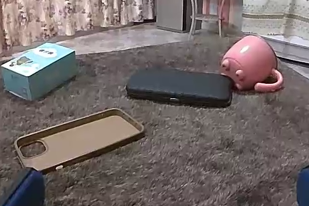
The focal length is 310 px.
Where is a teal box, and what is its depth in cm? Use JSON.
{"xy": [39, 70], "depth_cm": 43.2}
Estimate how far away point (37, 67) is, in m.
0.437
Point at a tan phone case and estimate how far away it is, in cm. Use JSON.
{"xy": [80, 139], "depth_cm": 35.1}
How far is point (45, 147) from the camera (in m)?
0.332
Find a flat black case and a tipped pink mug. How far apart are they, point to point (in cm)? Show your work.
Flat black case: at (180, 89), depth ~ 45.0 cm
Tipped pink mug: at (250, 64), depth ~ 46.2 cm
Gap across the image ~ 11.4 cm
Depth gap = 46.2 - 45.0 = 1.2 cm
Distance = sqrt(gap across the image**2 + depth gap**2) = sqrt(11.4**2 + 1.2**2) = 11.5 cm
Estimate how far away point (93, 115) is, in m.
0.391
